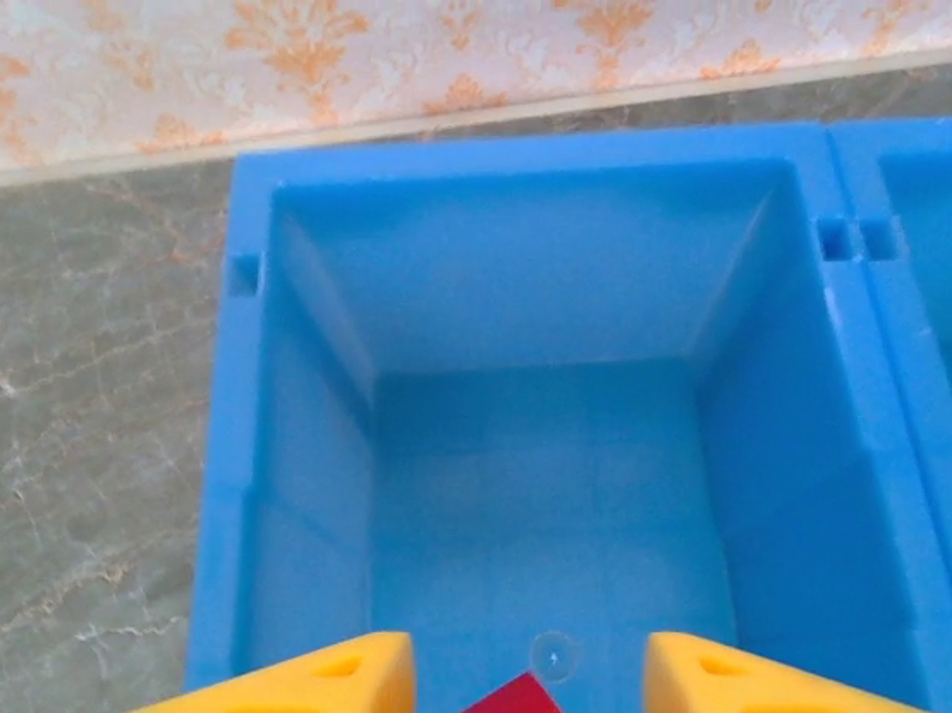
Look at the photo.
Does the blue tray at pixel x=559, y=399 appear on the left or right relative to the tool tip?

Right, as far as I can tell.

How far forward must the end effector still travel before its fingertips come level with the blue tray at pixel x=559, y=399? Give it in centimeters.

Around 17.2 centimetres to go.

